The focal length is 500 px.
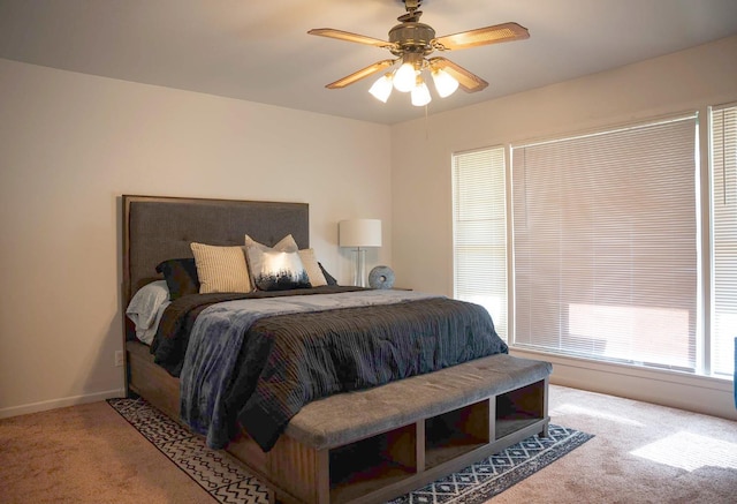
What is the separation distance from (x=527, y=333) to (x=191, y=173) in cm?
318

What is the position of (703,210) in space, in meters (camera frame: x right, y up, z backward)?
(2.24, 0.28, -3.38)

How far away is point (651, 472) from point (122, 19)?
12.0ft

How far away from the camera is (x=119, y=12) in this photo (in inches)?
108

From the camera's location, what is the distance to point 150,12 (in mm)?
2742

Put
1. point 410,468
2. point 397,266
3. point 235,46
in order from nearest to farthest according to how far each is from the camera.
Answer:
point 410,468
point 235,46
point 397,266

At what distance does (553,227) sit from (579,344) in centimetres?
97

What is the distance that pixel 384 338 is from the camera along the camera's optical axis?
8.35 ft

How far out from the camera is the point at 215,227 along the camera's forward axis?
4156 millimetres

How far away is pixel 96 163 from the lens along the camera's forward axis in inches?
147

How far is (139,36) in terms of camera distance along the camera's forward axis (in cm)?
306

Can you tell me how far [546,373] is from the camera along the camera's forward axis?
288 centimetres

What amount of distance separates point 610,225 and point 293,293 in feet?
8.06

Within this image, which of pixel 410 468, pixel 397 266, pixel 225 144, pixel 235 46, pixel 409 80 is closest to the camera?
pixel 410 468

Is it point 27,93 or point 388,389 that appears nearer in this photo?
point 388,389

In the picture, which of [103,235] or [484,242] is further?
[484,242]

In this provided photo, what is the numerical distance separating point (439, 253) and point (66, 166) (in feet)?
10.9

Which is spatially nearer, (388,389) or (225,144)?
(388,389)

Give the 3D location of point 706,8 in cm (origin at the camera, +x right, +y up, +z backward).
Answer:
(188, 135, -280)

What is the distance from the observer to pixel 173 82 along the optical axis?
3.94 m

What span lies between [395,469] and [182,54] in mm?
2892

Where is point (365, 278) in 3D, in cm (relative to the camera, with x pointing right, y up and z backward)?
(-3, -28, -539)

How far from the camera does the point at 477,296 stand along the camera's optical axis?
4.83 metres
